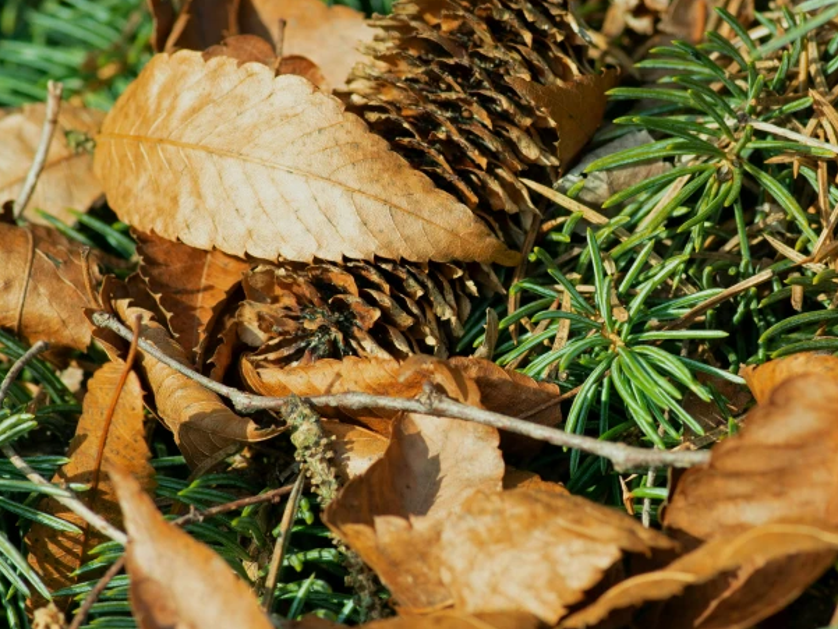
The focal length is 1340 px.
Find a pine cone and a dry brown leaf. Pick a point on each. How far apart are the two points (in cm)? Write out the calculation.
Pine cone: pixel (448, 135), depth ≈ 20.7 cm
Dry brown leaf: pixel (271, 173), depth ≈ 20.6 cm
Offset across the image ≈ 2.8 cm
Depth offset = 20.7 − 20.6 = 0.1 cm
Total distance = √(offset across the image² + depth offset²) = √(2.8² + 0.1²) = 2.8 cm
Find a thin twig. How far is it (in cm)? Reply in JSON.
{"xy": [438, 410], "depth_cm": 18.4}
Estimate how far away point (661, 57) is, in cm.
23.6
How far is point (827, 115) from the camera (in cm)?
21.1
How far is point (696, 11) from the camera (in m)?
0.242
